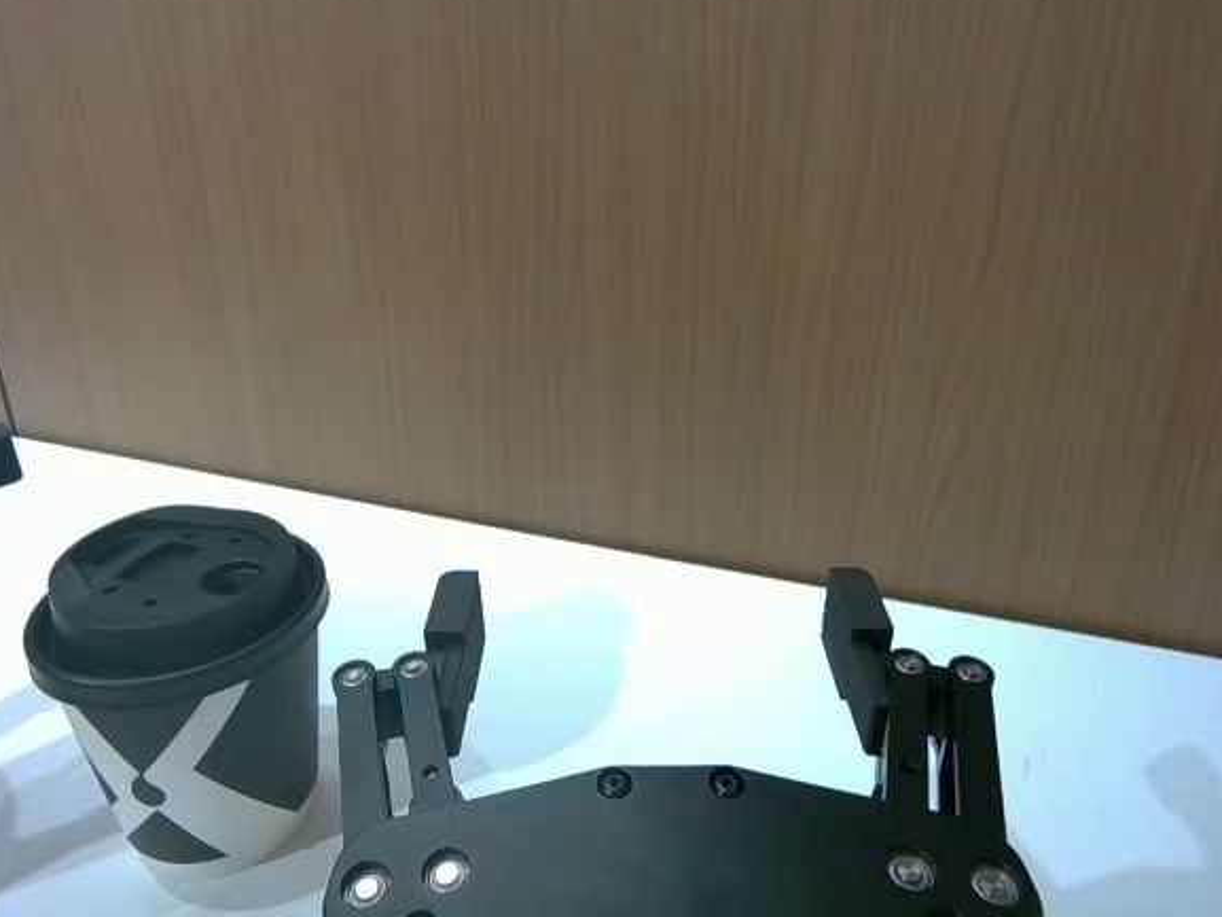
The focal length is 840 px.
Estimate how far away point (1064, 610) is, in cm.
41.2
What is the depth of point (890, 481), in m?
0.416
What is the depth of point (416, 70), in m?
0.413
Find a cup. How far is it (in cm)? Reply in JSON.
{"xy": [176, 619], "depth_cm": 23.9}
